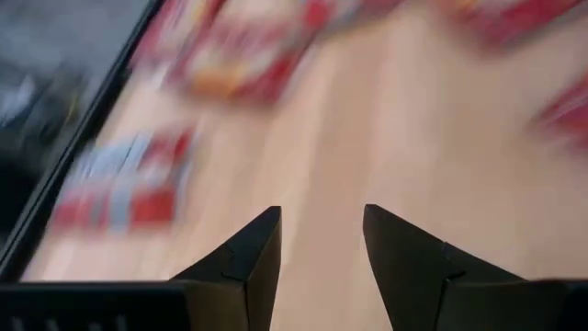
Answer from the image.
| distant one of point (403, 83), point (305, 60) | point (305, 60) |
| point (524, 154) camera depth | 18.6 centimetres |
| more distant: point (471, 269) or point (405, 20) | point (405, 20) |
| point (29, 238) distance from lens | 32.0 centimetres |
